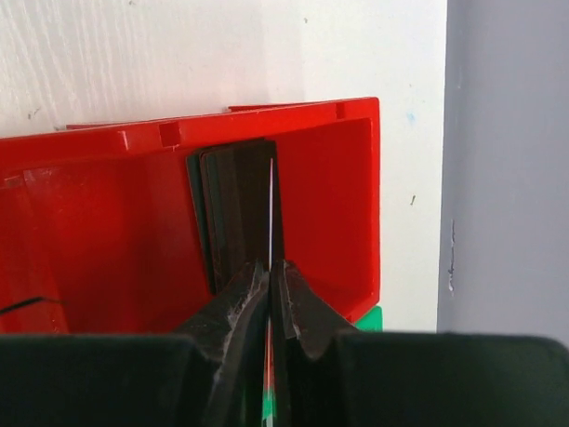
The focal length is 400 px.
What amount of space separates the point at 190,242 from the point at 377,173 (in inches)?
4.27

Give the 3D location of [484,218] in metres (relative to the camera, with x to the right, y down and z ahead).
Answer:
(0.240, 0.006, 0.483)

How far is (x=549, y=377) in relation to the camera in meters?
0.031

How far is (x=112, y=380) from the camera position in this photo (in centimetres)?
3.0

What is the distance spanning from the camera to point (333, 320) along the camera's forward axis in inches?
3.33

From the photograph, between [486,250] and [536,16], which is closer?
[536,16]

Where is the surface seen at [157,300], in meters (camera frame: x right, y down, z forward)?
(-0.069, 0.047, 0.215)

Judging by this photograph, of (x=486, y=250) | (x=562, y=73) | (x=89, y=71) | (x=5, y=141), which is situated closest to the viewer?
(x=5, y=141)

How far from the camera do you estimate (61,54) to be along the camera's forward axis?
16.7 cm

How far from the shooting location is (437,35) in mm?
401

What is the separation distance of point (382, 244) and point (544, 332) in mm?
246

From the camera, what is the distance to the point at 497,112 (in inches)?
17.38

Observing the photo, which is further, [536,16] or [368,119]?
[536,16]

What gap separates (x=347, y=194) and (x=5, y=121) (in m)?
0.161

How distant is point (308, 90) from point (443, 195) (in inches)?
10.66

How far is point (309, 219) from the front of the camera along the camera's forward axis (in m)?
0.240

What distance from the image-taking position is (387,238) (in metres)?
0.392

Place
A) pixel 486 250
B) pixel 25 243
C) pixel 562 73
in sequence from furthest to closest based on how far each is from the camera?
pixel 486 250 > pixel 562 73 > pixel 25 243

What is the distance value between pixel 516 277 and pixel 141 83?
463 millimetres

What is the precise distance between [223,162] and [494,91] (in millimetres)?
362

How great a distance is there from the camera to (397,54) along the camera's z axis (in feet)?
1.163

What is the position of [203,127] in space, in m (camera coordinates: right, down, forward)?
(-0.027, -0.028, 0.132)
